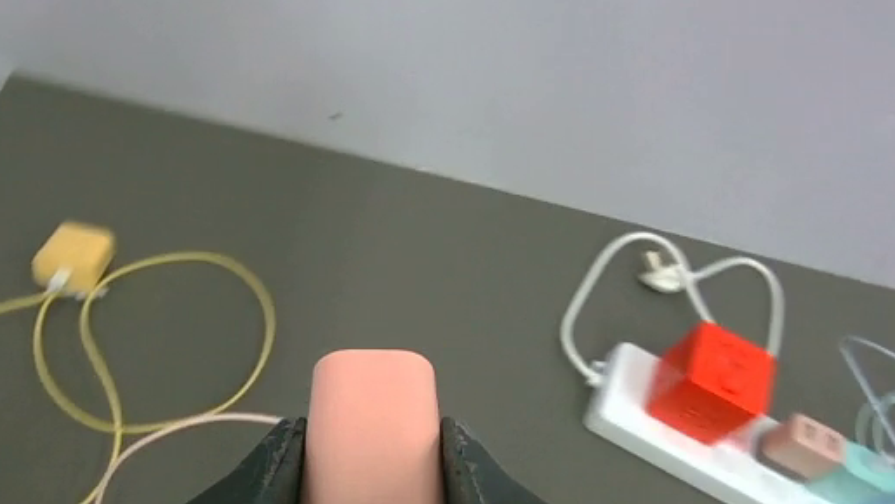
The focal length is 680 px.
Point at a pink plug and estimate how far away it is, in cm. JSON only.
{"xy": [372, 487], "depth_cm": 11.8}
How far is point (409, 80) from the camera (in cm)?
56.3
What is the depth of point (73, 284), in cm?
49.1
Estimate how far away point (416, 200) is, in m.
0.62
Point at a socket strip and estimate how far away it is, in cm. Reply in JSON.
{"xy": [725, 470], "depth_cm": 51.3}
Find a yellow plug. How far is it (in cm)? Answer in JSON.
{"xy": [75, 252], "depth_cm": 49.2}
